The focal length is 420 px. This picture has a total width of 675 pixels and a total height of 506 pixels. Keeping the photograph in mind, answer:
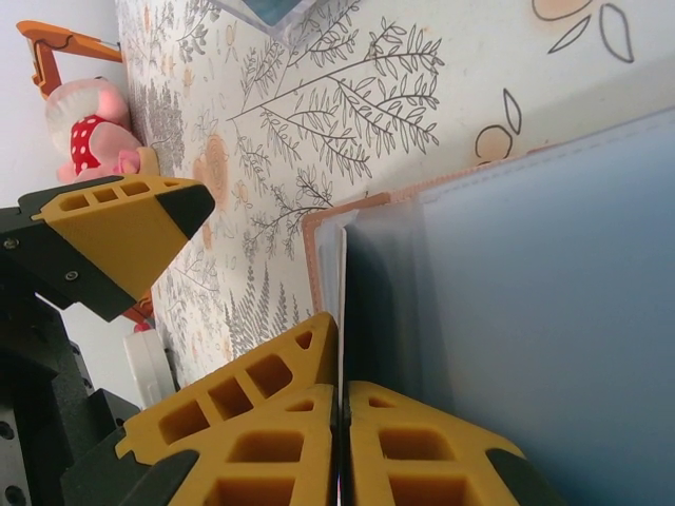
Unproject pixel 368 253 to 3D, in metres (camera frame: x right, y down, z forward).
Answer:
(0.009, 0.000, 0.121)

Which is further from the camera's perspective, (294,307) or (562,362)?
(294,307)

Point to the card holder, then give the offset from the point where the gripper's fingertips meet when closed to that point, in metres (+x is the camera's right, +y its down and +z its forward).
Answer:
(313, 237), offset (-0.010, -0.040, 0.065)

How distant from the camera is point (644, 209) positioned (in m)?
0.06

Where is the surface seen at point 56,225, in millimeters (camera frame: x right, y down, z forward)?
(-107, -10, 156)

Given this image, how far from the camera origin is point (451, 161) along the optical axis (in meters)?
0.10

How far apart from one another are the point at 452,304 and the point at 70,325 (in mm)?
680

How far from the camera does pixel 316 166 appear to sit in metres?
0.15

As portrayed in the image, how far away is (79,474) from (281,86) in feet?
0.46

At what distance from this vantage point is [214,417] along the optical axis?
0.10 meters

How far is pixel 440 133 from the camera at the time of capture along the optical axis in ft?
0.32

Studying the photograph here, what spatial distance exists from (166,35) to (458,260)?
0.32 meters

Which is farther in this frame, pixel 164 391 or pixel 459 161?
pixel 164 391

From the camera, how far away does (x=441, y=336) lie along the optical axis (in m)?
0.09

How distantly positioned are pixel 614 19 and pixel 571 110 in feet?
0.05

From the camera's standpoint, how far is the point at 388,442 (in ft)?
0.23

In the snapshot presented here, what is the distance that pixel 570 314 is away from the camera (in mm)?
68

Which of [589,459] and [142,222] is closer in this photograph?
[589,459]
